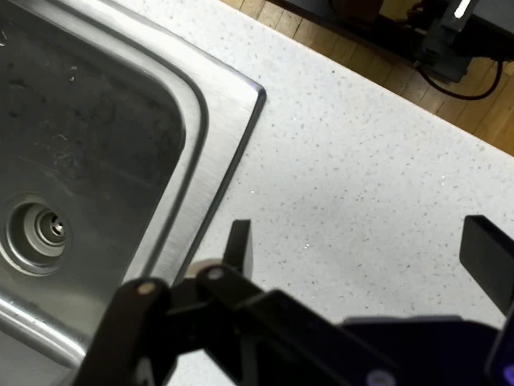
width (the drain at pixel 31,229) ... 0.103 metres.
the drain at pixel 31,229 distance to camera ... 0.553 metres.
